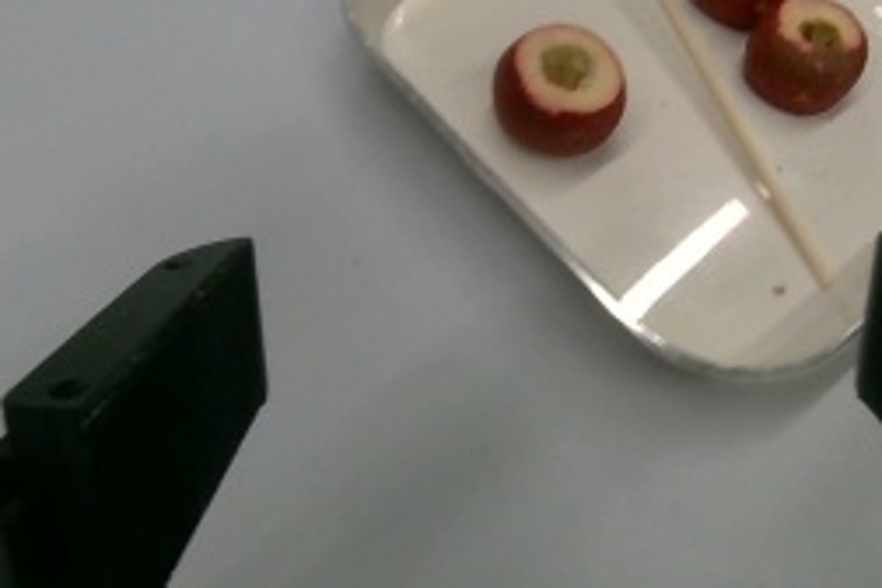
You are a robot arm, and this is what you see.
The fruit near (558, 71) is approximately 1.2 inches in width.
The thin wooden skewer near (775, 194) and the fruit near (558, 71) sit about 2.4 inches from each other.
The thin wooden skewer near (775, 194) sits 7.2 inches from the camera.
